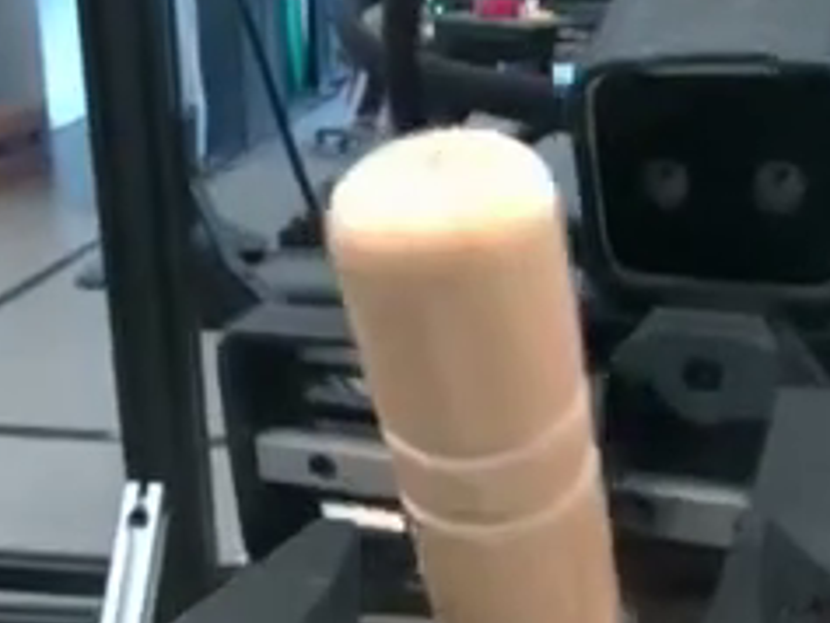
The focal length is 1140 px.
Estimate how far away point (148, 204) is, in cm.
52.7
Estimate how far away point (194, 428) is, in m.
0.577
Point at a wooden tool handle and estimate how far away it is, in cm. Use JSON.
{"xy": [450, 253], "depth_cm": 8.8}
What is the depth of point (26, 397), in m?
3.088
